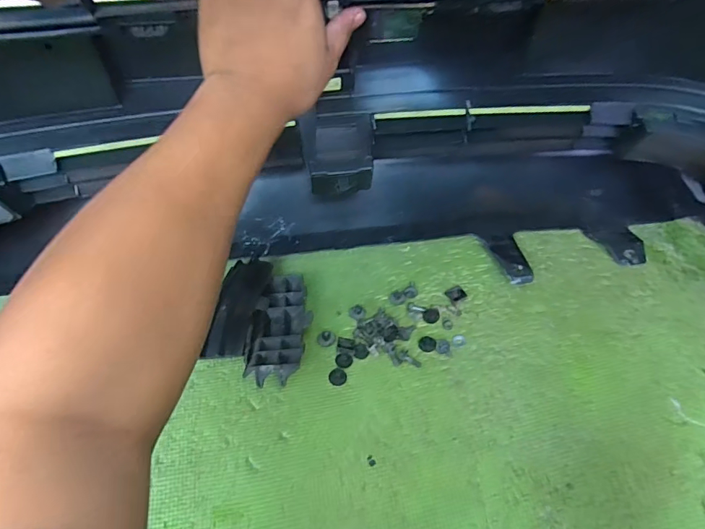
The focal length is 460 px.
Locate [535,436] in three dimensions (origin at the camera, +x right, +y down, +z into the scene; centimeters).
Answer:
(18.1, 17.0, 45.3)

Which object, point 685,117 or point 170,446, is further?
point 685,117

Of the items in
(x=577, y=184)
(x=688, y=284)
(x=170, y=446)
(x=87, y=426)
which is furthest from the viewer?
(x=577, y=184)

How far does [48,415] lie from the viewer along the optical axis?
6.93 inches

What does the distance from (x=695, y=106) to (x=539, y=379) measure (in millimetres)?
356

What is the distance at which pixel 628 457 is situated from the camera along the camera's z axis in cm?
43.6

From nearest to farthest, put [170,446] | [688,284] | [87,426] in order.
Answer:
[87,426], [170,446], [688,284]

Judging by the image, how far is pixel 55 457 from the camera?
6.76 inches

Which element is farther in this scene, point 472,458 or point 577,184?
point 577,184

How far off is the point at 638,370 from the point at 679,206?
1.024 ft

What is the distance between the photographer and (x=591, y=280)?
0.569m

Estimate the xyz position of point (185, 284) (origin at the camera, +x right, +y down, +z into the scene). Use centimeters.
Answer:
(-8.7, 1.0, 24.4)

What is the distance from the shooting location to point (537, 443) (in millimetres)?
449

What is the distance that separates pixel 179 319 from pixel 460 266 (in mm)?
423

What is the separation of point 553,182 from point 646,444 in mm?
357

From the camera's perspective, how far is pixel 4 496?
0.158m

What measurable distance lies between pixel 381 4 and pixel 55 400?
39.3 centimetres

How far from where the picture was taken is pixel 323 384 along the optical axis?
495 millimetres

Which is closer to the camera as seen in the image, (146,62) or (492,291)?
(146,62)

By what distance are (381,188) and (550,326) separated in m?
0.279

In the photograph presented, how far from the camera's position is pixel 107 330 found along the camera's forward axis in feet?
0.672

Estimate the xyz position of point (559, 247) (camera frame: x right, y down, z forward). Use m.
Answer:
(0.270, -0.022, 0.601)

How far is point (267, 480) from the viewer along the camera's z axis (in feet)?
1.423
